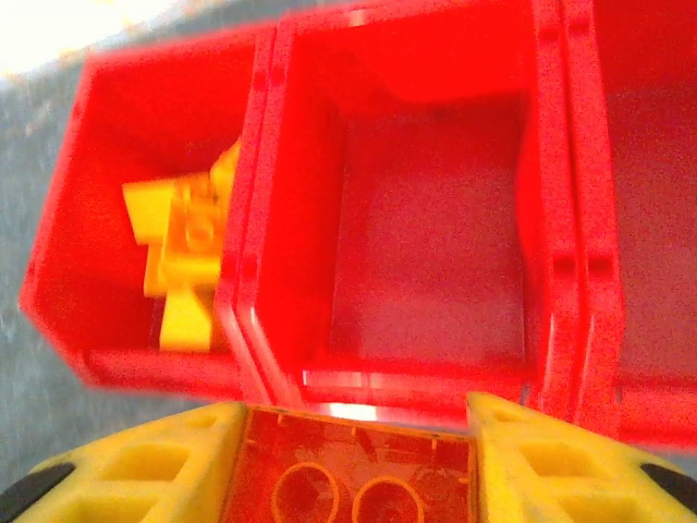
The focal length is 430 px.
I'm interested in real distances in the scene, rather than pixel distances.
The distance separating the spot at pixel column 412, row 232 and the spot at pixel column 261, row 99 is roughly 10 cm.
Taking depth into account, the spot at pixel column 647, row 471 and the spot at pixel column 583, row 26 are 15 cm apart.
From the viewpoint of this photo, the spot at pixel column 588, row 41 is 15 cm away.
The distance from the camera to the spot at pixel column 261, row 99 is 19 cm.
